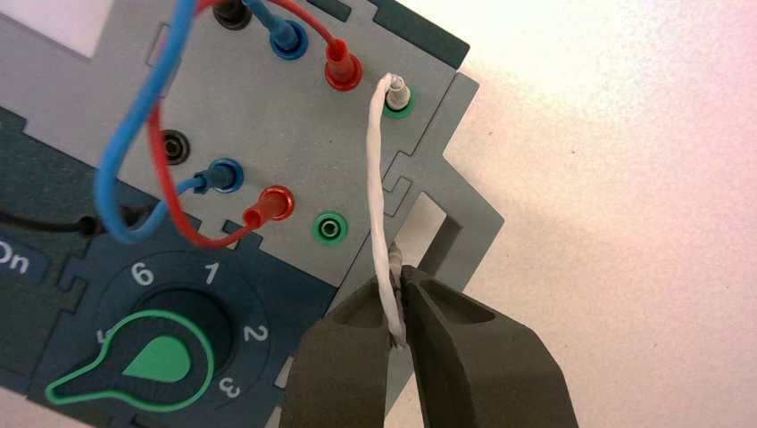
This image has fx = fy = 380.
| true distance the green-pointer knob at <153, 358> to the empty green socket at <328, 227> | 3.2 inches. |
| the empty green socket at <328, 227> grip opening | 0.5 inches. |
